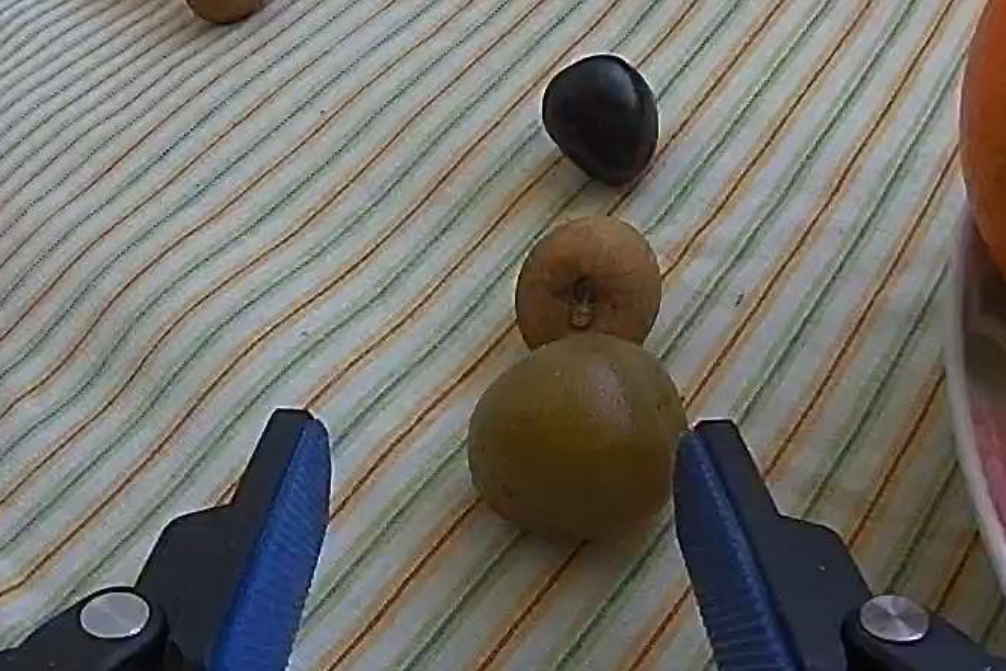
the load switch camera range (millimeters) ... Load switch not found
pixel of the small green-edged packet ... Not in view
pixel of the dark plum ... [601, 115]
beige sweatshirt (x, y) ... Not in frame
